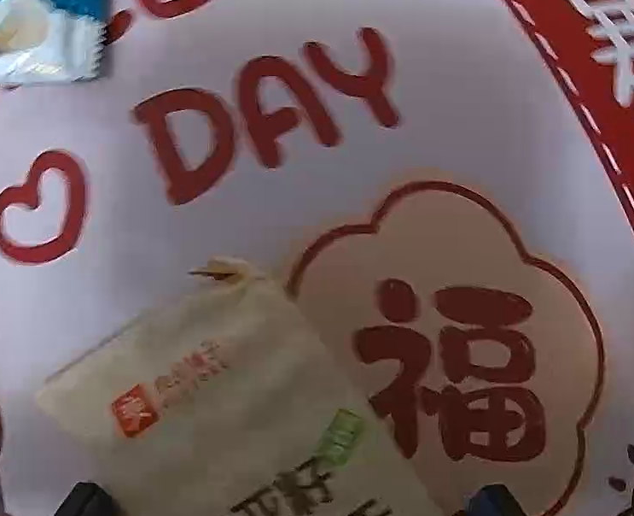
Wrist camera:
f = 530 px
[request] From the camera, how far is the spot at (243,280)? I need it in cm. Digits only.
[reply] 10.6
[request] i need the depth for the spot at (344,200)
I need it in cm. Digits only.
[reply] 12.6
[request] I'd like the distance from the camera to the spot at (611,224). I need it in cm. Digits only.
[reply] 13.2
[request] Where along the depth axis is the spot at (29,366), counting from the camera? I need it in cm. Digits only.
[reply] 11.2
[request] Less than 16 cm between the lens and the spot at (477,237)? Yes or no?
[reply] Yes.
[request] Give me the depth of the spot at (494,325). I need it in cm. Digits only.
[reply] 12.3
[request] For this image, determine the depth of the spot at (22,410). I need it in cm. Digits only.
[reply] 10.9
[request] The spot at (29,366) to the spot at (344,200), how far? I need it in cm. Digits only.
[reply] 8.7
